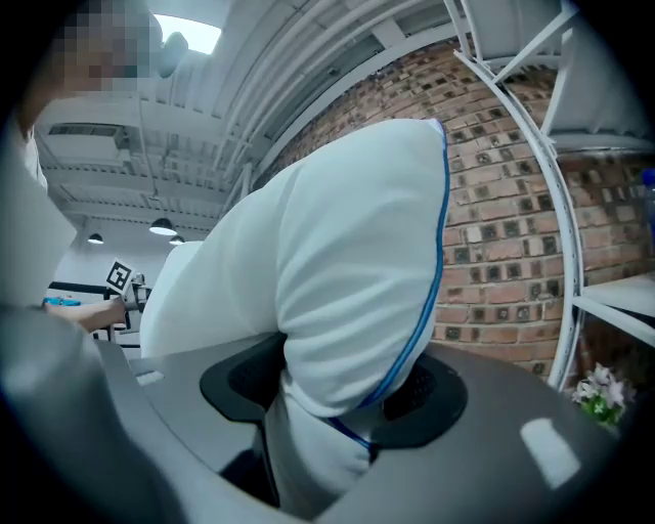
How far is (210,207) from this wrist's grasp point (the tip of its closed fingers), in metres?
4.735

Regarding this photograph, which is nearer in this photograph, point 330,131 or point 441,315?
point 441,315

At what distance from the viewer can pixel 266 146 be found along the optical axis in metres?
1.781

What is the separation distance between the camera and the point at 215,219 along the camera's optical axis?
406.7cm

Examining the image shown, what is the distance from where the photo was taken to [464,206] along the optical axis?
385 millimetres

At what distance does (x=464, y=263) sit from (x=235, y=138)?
2.171 meters

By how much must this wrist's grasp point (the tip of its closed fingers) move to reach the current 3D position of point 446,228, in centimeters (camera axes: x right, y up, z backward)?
(38.6, 14.8, -32.0)

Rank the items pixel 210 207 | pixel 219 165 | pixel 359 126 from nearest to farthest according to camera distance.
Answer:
pixel 359 126 → pixel 219 165 → pixel 210 207

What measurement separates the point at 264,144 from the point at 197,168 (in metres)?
1.548

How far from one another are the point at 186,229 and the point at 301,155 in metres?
4.623

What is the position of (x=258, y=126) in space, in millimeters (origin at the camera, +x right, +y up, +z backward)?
(-726, 1345, -1210)

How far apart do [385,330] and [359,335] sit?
0.011 metres

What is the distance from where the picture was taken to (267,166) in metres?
1.598

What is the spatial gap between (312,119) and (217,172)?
2.063m

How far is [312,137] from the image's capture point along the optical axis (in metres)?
0.997

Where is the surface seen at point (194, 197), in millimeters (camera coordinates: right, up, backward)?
(-3022, 1370, -2686)

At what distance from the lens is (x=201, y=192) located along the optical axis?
9.099 feet

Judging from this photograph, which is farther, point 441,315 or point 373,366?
point 441,315

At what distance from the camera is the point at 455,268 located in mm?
401

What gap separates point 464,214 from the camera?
38.6 centimetres

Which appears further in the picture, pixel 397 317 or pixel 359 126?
pixel 359 126

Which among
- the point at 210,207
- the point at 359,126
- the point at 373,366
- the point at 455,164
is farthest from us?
the point at 210,207

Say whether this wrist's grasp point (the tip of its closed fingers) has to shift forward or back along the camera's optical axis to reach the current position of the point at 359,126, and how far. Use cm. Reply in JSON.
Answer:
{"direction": "forward", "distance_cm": 58.6}

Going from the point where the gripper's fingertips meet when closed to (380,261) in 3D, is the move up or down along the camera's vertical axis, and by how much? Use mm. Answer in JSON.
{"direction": "up", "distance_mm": 52}

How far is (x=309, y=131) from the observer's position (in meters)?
1.037

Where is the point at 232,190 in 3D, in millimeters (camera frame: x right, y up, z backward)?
(-1732, 1203, -2378)

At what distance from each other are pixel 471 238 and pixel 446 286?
165 mm
